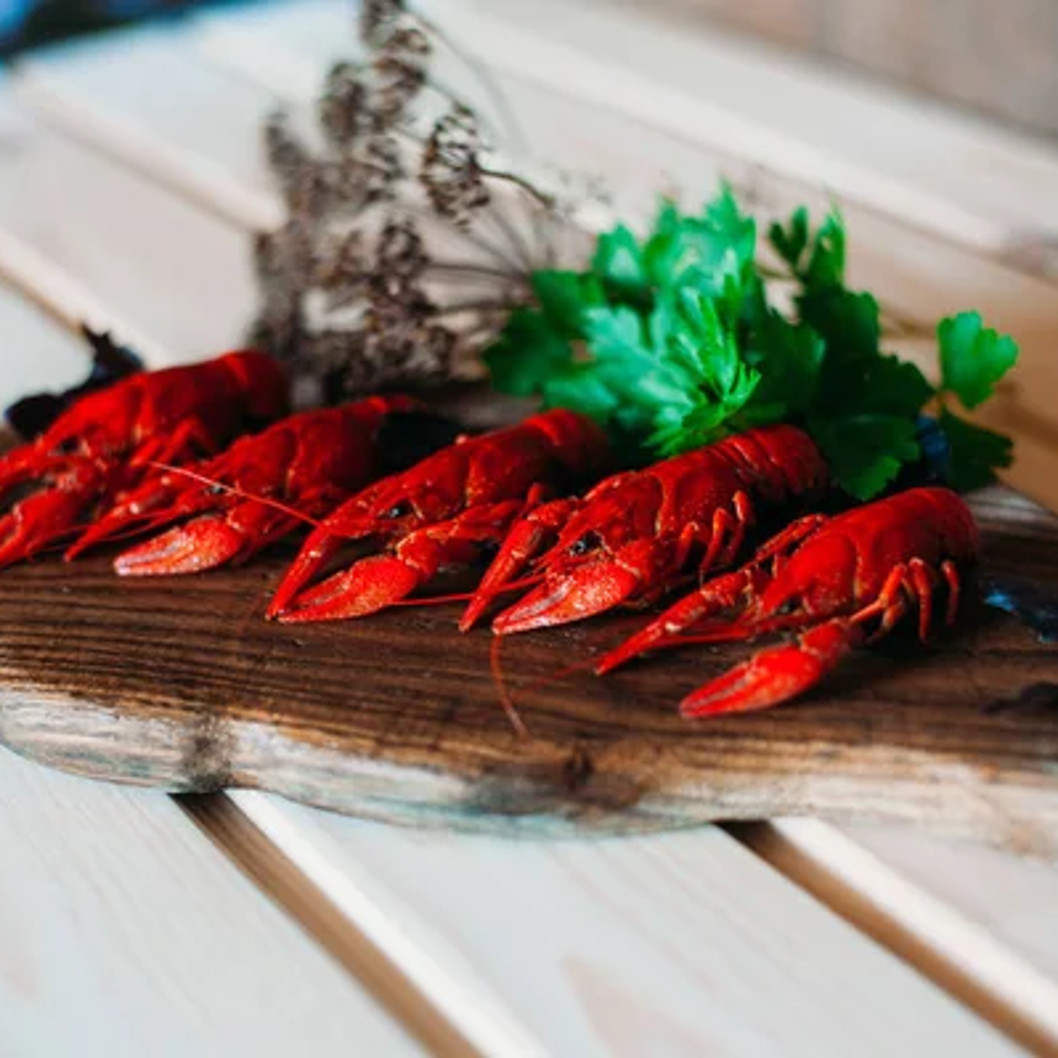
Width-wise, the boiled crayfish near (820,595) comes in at 3.7 cm.
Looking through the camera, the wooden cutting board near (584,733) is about 68.8 cm away.
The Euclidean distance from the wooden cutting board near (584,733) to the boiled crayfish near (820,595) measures 7.7 cm.
